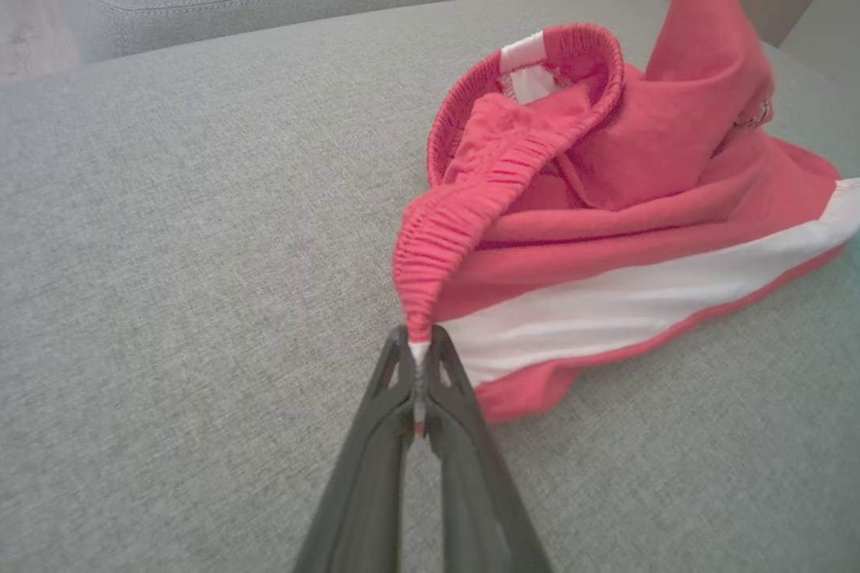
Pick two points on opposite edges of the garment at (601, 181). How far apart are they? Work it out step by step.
True span ≈ 13.6 cm
Endpoints: (527, 38), (680, 333)
Apparent span = √((680 - 527)² + (333 - 38)²) = 332 px
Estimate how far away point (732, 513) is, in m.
0.133
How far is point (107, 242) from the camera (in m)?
0.149
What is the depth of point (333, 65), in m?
0.244
